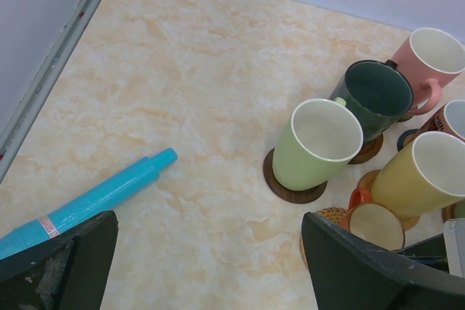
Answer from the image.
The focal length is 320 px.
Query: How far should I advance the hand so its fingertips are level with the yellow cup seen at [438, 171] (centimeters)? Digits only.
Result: 17.7
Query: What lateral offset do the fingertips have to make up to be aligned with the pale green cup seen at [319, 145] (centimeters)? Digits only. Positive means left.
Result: -14.0
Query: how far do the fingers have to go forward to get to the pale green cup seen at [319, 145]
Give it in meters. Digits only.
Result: 0.212
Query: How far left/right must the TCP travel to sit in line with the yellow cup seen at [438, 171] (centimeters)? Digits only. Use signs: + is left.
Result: -28.1
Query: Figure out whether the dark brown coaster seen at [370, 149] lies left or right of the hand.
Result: right
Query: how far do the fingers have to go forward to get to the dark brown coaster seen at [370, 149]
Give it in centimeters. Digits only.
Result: 25.2
